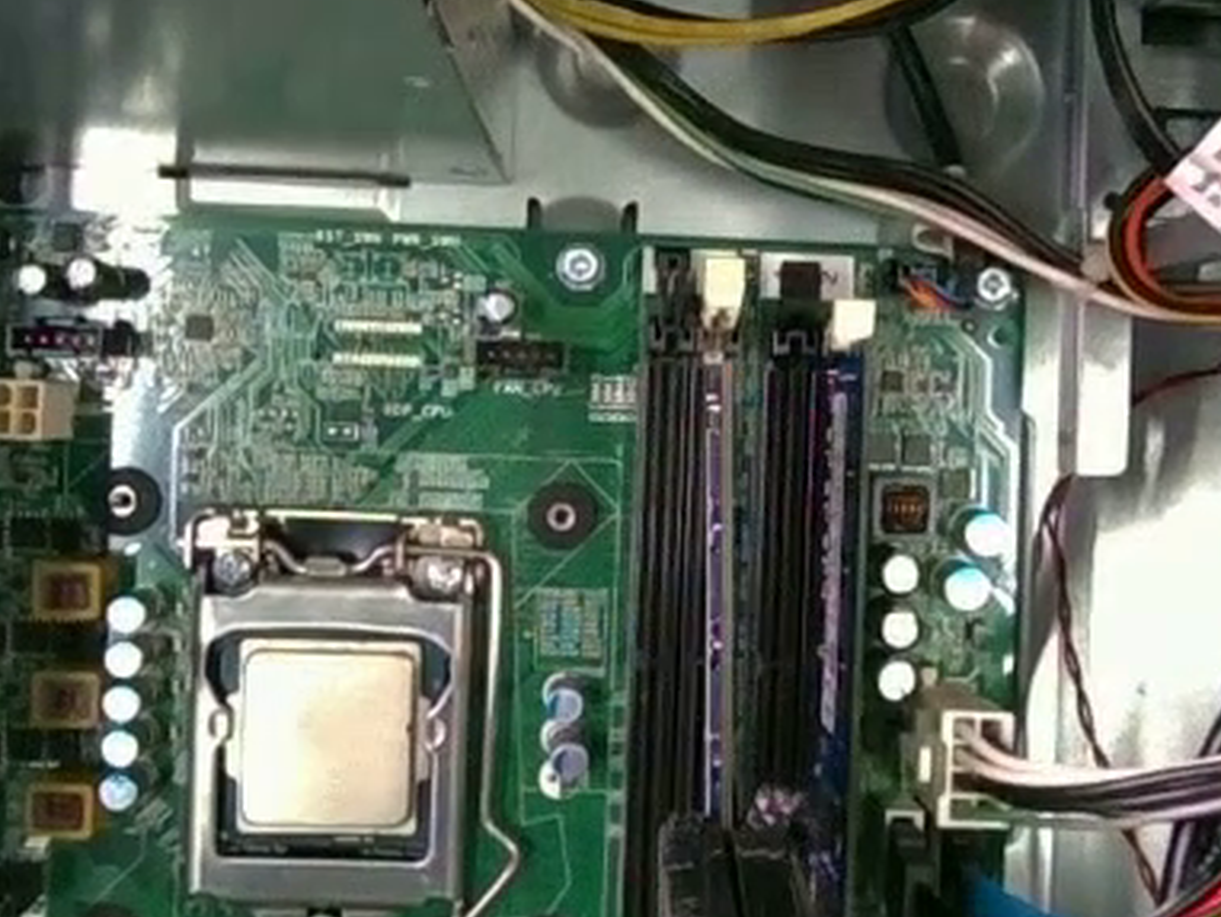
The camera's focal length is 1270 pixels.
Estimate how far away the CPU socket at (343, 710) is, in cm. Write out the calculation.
Physical span ≈ 6.7 cm
Edge pixels: (342, 912), (345, 515)
Span in pixels = sqrt((345 - 342)^2 + (912 - 515)^2) = 397 px
Depth = focal length * physical span / span in pixels = 1270 * 6.7 / 397 = 21.4 cm
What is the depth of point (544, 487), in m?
0.220
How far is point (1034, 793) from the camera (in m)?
0.189
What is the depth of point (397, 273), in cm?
22.0
